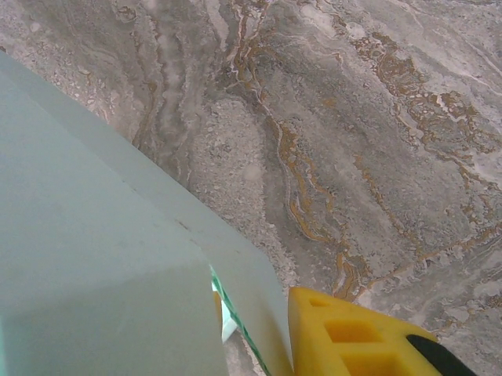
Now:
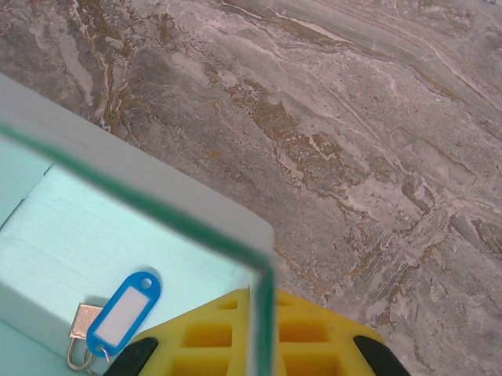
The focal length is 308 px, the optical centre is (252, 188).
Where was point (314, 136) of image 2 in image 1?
[443, 95]
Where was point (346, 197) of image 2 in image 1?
[471, 164]
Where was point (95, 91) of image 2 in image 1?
[229, 39]
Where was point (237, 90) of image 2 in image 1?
[363, 43]
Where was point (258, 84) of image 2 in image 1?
[387, 37]
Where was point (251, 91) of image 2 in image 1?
[378, 44]
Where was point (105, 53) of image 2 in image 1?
[242, 6]
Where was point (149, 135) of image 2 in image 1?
[271, 81]
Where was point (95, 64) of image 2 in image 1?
[232, 15]
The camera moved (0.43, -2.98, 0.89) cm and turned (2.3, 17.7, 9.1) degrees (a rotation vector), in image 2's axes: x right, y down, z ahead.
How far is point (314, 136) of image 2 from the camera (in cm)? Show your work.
Match in image 1: (443, 95)
Lens distortion: small
With the camera's turn undone = (443, 95) rotated by (-2.3, -17.7, -9.1) degrees = (315, 100)
Shift in y = 100 − 136 = -36 px
Pixels from centre = 100 − 188 = -88 px
Depth = (focal length × move down − pixels from centre × move ahead) / shift = (308 × (-2.98) − (-88) × 0.89) / (-36) = (-917.84 − (-78.32)) / (-36) = -839.52 / (-36) = 23.3 cm
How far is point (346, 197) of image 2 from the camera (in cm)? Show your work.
Match in image 1: (471, 164)
Lens distortion: small
With the camera's turn undone = (471, 164) rotated by (-2.3, -17.7, -9.1) degrees = (346, 157)
Shift in y = 157 − 197 = -40 px
Pixels from centre = 157 − 188 = -31 px
Depth = (focal length × move down − pixels from centre × move ahead) / shift = (308 × (-2.98) − (-31) × 0.89) / (-40) = (-917.84 − (-27.59)) / (-40) = -890.25 / (-40) = 22.3 cm
